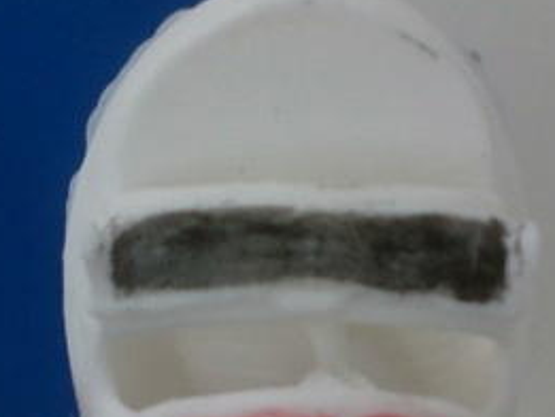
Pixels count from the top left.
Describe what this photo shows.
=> A close-up of a white object with a curved top fills most of the view, with a rough dark strip running across it. Below the strip are two recesses split by a divider, and a bit of red or pink shows at the bottom. The background is blue on the left and pale grey on the right.
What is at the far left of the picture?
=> A plain blue background surface
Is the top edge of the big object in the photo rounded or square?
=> Rounded
How far does the camera sit from the spot at 511,349 (cm)? Leave out the unit.
=> 23.2
How far away from the viewer does the spot at 485,235 sit (cm)? Leave out the unit.
=> 10.3
Determine whether the point at 305,369 is positioned at a distance of less than 20 cm from the camera. Yes or no?
=> yes
